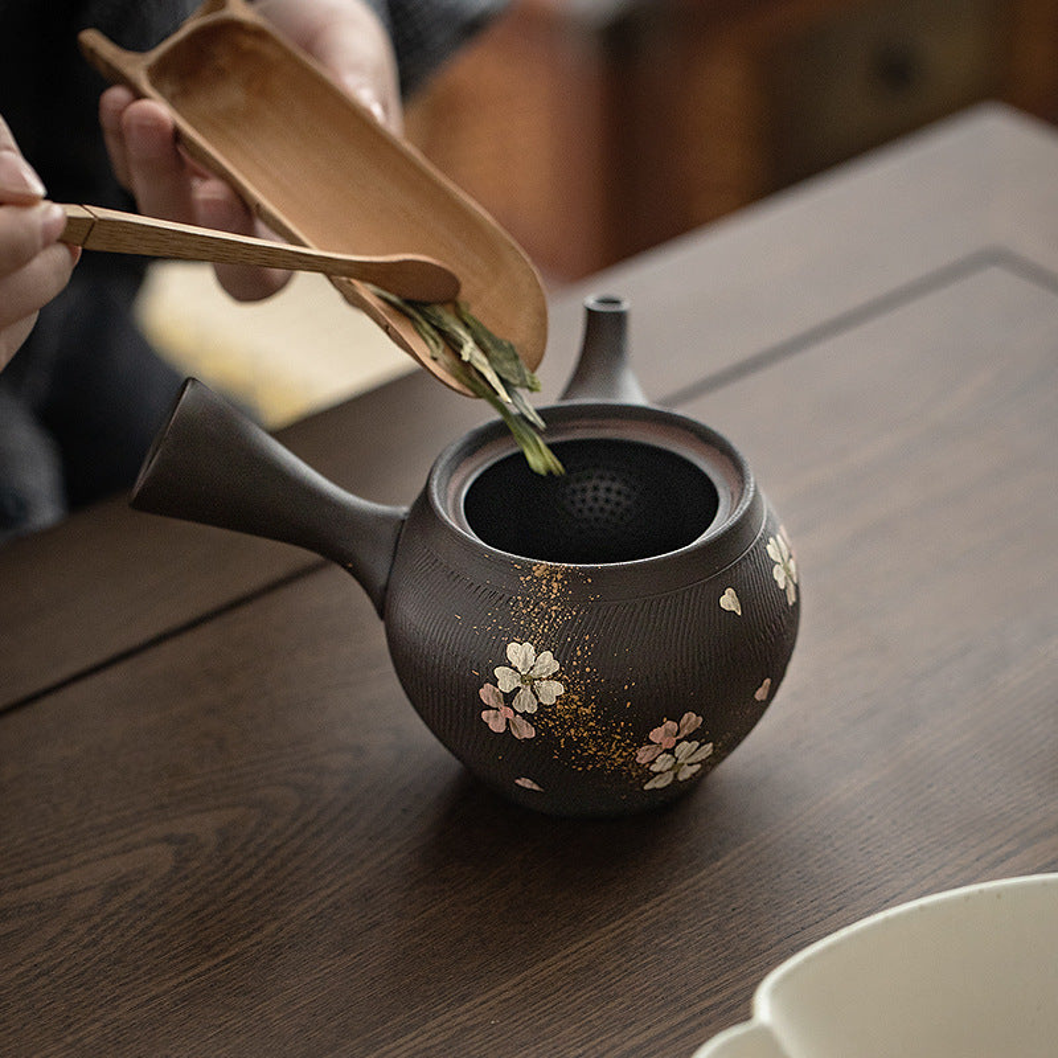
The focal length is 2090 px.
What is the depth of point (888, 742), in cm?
53.9
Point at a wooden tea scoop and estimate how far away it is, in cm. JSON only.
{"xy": [250, 253], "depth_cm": 48.8}
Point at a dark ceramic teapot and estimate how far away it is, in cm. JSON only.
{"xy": [540, 583], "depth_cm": 46.6}
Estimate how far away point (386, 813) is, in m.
0.525
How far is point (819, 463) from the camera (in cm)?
65.1
